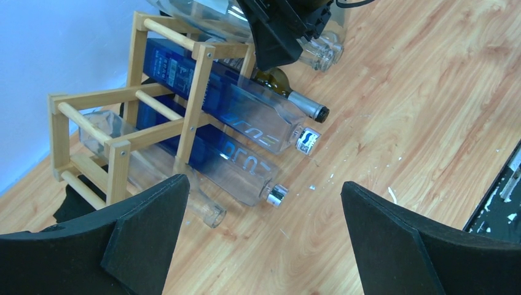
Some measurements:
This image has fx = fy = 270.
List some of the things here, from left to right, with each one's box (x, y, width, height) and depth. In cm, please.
- wooden bottle rack: [49, 12, 206, 198]; 34.9 cm
- clear glass bottle: [79, 110, 147, 118]; 34.7 cm
- clear glass bottle: [136, 95, 152, 111]; 40.3 cm
- clear glass bottle: [143, 39, 177, 116]; 35.1 cm

